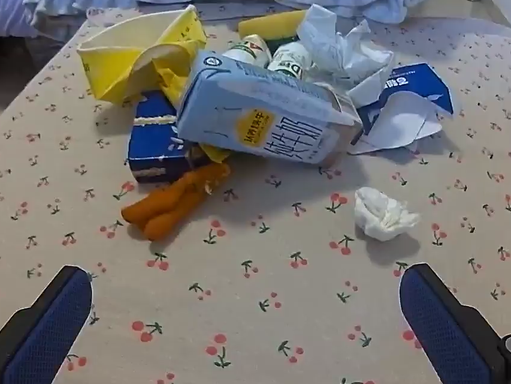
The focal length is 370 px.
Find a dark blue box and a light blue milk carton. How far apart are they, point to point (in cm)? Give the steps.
Dark blue box: pixel (160, 156), depth ≈ 25.0 cm
Light blue milk carton: pixel (233, 105), depth ≈ 22.0 cm
Difference in the image plane ≈ 6.0 cm
Depth difference = 25.0 - 22.0 = 3.0 cm
Distance = √(difference in the image plane² + depth difference²) = √(6.0² + 3.0²) = 6.7 cm
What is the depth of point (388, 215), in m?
0.223
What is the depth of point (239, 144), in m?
0.244
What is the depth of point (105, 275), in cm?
20.8
